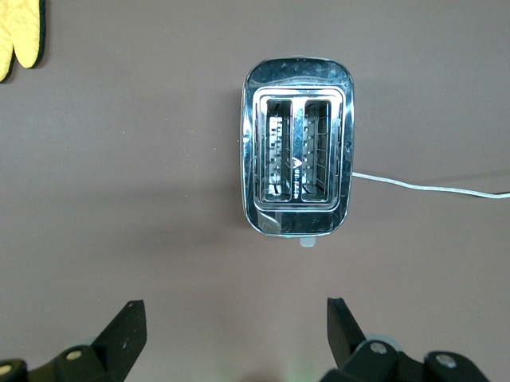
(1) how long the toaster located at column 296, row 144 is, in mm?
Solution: Along its longest axis, the toaster located at column 296, row 144 measures 242 mm.
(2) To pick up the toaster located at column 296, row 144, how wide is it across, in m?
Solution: The toaster located at column 296, row 144 has a width of 0.154 m.
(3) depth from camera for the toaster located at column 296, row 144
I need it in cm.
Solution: The depth of the toaster located at column 296, row 144 is 42.1 cm.
